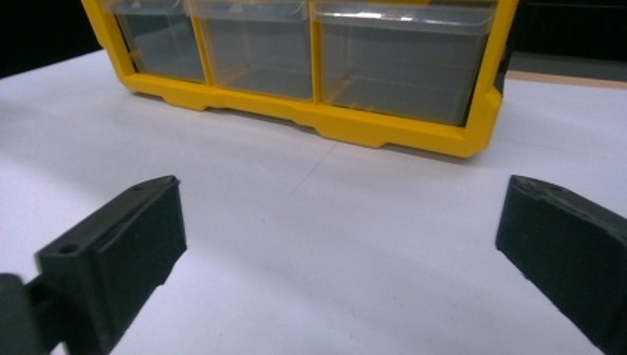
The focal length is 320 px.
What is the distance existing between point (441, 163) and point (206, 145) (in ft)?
0.639

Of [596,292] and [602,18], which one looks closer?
[596,292]

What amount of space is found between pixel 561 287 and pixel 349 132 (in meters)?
0.204

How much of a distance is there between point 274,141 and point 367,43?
10.9 centimetres

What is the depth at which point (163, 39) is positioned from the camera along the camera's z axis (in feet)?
1.054

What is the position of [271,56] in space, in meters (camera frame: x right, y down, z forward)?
(-0.035, -0.102, 0.272)

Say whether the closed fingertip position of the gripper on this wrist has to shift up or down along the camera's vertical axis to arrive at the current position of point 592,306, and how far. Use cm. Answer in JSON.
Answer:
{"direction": "down", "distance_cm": 2.0}

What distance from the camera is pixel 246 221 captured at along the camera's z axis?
0.203 m

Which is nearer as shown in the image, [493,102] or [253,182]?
[493,102]

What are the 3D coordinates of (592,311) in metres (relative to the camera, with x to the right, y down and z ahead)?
(0.058, 0.028, 0.066)

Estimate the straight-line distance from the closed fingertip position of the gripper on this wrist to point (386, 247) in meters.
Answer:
0.083

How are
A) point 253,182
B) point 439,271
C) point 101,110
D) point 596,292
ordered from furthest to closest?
point 101,110, point 253,182, point 439,271, point 596,292

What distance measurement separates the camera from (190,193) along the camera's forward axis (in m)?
0.228

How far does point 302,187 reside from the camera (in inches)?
9.00

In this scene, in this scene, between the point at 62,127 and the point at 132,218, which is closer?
the point at 132,218

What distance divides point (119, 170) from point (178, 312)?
15.1 cm

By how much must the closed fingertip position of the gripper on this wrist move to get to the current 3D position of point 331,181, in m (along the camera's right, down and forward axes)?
(0.005, -0.004, 0.120)

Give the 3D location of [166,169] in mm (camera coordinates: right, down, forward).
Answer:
(-116, -6, 253)

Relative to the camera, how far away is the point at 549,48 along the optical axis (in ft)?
4.004

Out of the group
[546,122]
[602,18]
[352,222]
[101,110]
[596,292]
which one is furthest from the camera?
[602,18]

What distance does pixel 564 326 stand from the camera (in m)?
0.141

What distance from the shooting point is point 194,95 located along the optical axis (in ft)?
1.071

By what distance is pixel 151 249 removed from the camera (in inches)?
2.93

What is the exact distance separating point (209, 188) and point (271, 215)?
0.056 m

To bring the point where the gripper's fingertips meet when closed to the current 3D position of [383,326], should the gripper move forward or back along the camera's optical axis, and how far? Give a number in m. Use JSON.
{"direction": "forward", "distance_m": 0.033}

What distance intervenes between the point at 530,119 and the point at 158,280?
327mm

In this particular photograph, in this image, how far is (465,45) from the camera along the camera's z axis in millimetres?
201
